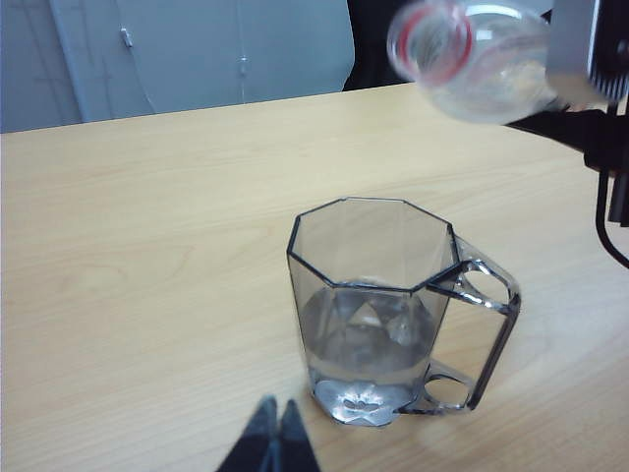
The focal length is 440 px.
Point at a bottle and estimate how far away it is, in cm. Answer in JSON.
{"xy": [475, 53], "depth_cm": 19.1}
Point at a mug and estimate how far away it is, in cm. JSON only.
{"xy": [378, 265], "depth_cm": 25.4}
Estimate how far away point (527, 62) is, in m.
0.20
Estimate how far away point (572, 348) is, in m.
0.29
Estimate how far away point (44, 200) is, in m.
0.45
